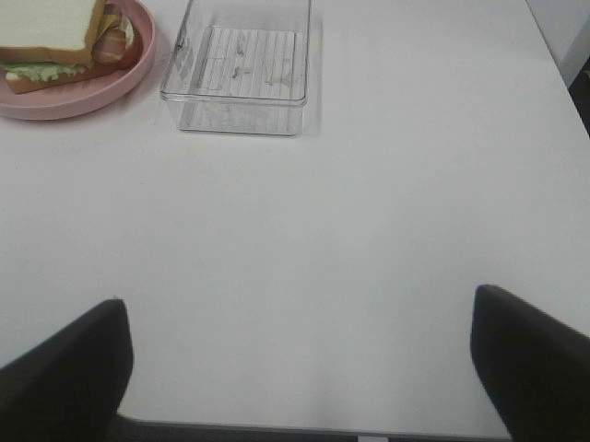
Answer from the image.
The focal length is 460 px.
Operator: If I'm looking through this camera, how far away is the surface at x=230, y=197, in cm?
Robot: 40.5
Operator: I want the one farther from the camera, the surface at x=526, y=382 or the surface at x=439, y=161.
Robot: surface at x=439, y=161
Operator: What distance separates the surface at x=247, y=51 from the camera, in cm?
Robot: 52.5
Operator: which is nearer, the surface at x=325, y=27 or the surface at x=454, y=385
Robot: surface at x=454, y=385
Operator: Camera distance of the surface at x=437, y=328, in cm?
Robot: 34.0
